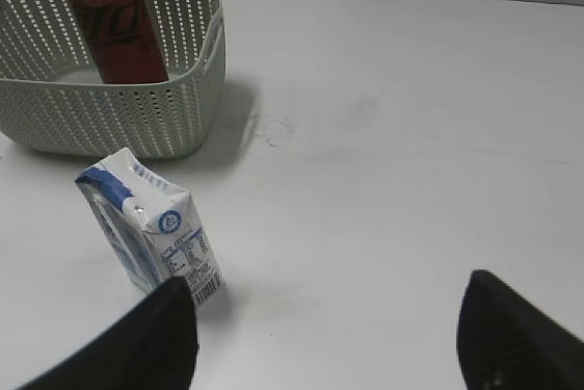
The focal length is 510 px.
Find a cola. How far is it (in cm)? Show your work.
Location: (120, 32)
Opposite edges: (85, 39), (150, 18)
Size in pixels = √((150 − 85)² + (39 − 18)²) = 68 px
True size ≈ 5.2 cm
Depth = focal length × true size / size in pixels = 510 × 5.2 / 68 = 39.0 cm
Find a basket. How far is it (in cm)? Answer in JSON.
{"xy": [126, 108], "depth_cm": 37.8}
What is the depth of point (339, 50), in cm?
55.7
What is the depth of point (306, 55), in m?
0.552
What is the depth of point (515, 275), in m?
0.365
